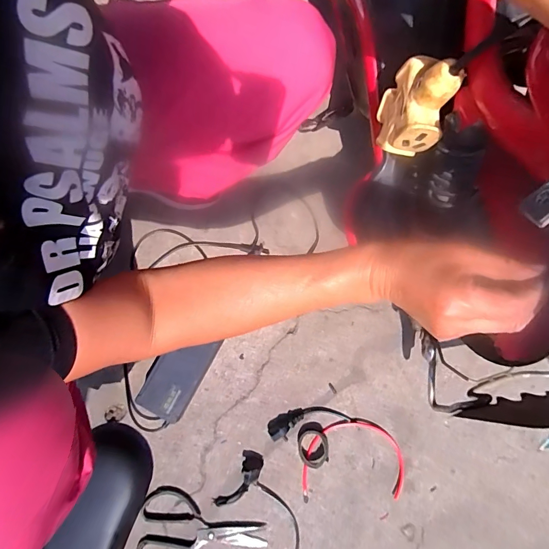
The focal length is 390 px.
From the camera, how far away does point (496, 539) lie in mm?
689

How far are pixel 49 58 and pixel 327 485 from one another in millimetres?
727

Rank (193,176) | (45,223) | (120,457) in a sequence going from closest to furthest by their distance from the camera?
(45,223)
(193,176)
(120,457)

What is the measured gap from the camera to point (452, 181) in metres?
0.416

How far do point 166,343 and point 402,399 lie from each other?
528 mm

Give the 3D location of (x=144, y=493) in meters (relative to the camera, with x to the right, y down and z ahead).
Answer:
(-0.225, 0.379, 0.682)

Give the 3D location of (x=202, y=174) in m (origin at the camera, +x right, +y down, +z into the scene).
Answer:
(-0.101, -0.139, 0.547)

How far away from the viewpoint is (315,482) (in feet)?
2.309

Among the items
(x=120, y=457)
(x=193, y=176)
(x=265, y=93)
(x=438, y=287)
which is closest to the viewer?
(x=438, y=287)

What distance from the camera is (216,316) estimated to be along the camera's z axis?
36.3cm

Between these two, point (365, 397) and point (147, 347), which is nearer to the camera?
point (147, 347)

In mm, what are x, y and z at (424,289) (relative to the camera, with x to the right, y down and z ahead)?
(111, 11, 291)

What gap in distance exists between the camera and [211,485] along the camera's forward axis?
69.4 cm

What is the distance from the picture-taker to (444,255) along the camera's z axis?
11.77 inches

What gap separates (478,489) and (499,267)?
1.953 feet

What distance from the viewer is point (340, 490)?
27.60 inches

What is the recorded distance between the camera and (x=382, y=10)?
517 mm

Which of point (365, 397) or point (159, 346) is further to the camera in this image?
point (365, 397)

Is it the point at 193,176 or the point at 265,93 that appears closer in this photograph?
the point at 265,93

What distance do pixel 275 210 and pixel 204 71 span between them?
37.9 centimetres

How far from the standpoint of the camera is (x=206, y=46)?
1.378 feet

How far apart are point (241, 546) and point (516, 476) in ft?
1.653

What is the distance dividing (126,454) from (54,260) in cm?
55.3
